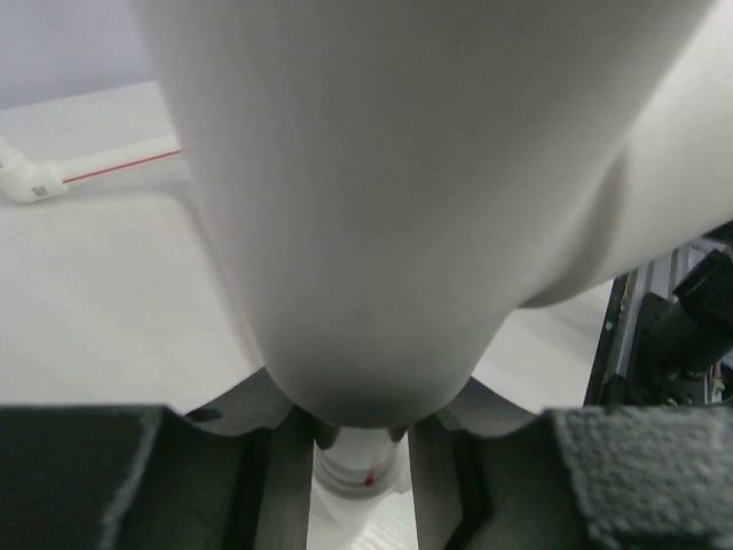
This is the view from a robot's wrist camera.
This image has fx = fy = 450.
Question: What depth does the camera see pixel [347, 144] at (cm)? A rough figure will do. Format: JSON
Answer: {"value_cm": 5}

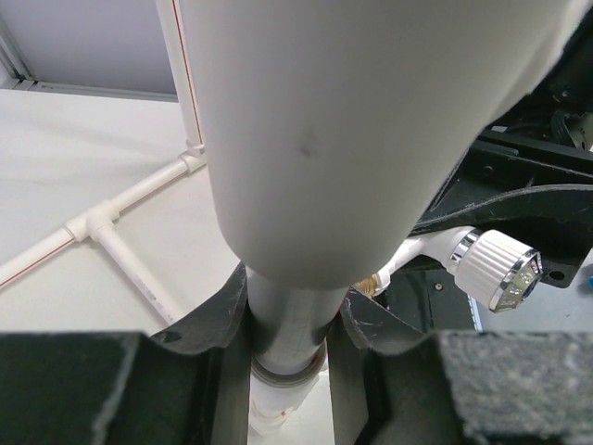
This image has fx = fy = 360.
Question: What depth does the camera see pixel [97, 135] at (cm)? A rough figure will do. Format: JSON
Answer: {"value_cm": 64}

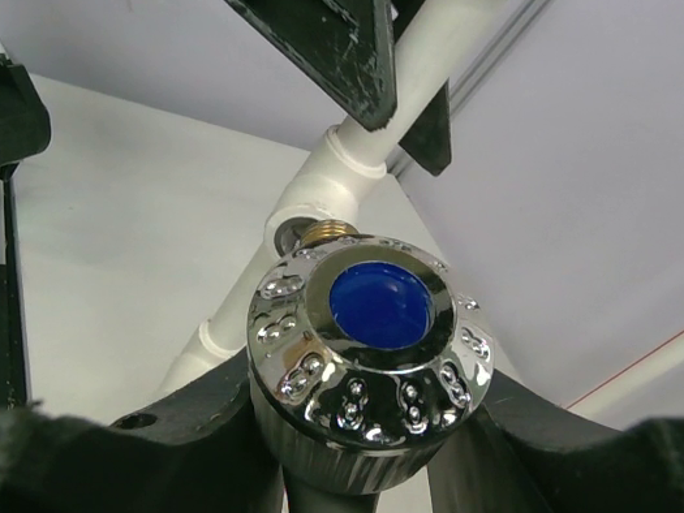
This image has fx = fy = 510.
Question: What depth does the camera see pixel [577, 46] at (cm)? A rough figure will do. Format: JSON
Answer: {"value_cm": 87}

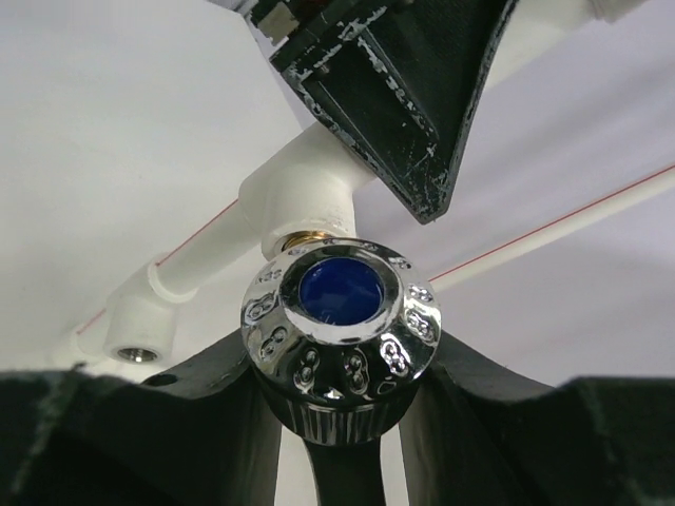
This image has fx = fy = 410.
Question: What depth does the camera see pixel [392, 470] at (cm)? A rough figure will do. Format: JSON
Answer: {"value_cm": 60}

